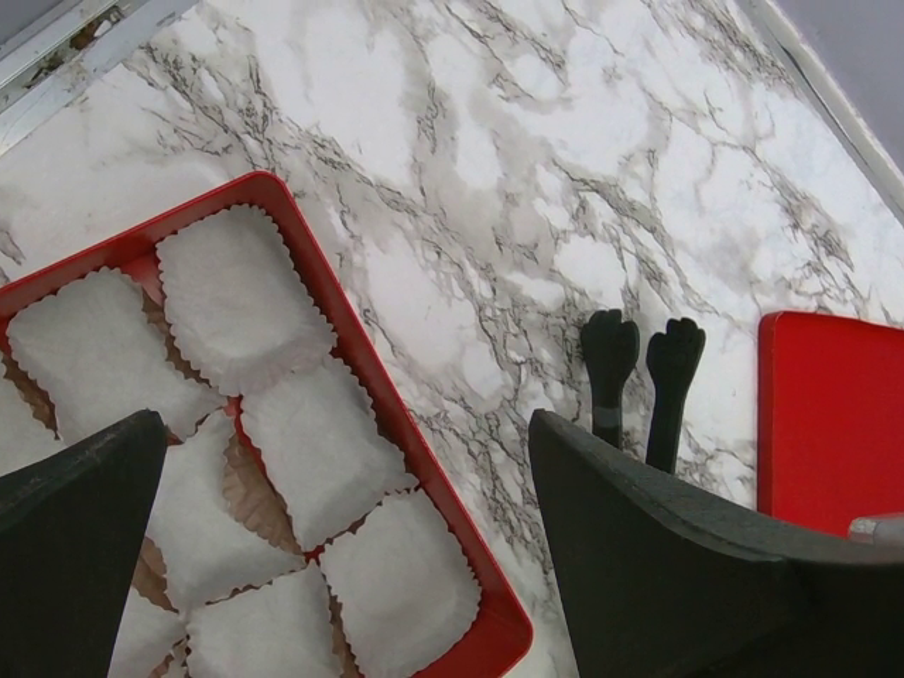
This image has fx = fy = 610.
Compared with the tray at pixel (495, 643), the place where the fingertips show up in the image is higher.
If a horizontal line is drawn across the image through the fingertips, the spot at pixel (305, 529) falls below it.
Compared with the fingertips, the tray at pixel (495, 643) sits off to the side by 0.066 metres to the right.
